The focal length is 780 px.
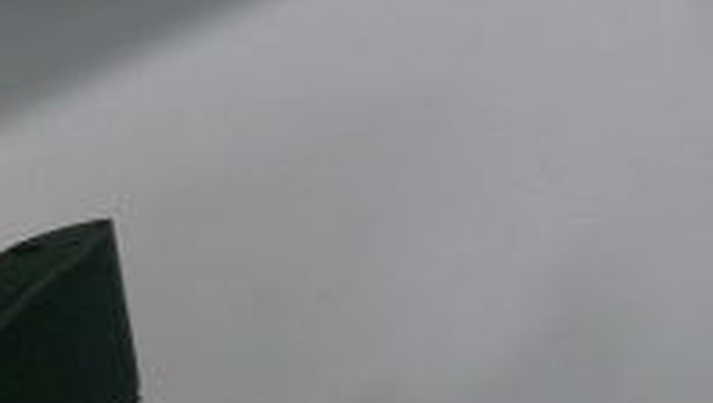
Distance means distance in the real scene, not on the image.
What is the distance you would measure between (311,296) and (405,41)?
7.7cm

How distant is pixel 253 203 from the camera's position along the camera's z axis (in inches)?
6.68

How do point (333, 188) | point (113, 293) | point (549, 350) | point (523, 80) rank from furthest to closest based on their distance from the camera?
point (523, 80), point (333, 188), point (549, 350), point (113, 293)

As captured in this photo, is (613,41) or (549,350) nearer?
(549,350)

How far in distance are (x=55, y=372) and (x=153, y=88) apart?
11.6 cm

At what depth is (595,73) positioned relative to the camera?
0.642ft

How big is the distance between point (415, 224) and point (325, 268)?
0.022m

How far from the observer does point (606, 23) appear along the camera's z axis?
20.7 cm

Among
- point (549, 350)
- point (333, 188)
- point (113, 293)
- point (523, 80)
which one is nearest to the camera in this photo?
point (113, 293)

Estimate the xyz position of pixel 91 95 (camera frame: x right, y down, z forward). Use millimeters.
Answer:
(-60, -24, 187)

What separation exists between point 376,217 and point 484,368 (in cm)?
4.1

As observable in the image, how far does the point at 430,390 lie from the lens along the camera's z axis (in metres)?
0.144

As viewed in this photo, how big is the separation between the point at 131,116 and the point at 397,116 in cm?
6.1

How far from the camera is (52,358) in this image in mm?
82

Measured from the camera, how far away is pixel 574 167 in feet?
0.582

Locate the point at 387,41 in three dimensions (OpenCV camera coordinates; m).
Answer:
(0.008, -0.040, 0.200)

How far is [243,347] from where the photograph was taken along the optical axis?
0.490ft

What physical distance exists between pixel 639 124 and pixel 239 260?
0.328 ft

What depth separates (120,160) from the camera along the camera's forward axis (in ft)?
0.577

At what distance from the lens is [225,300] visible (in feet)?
0.511

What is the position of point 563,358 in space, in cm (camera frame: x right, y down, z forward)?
(4.1, 3.1, 14.8)

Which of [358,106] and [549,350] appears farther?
[358,106]

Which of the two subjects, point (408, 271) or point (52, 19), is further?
point (52, 19)
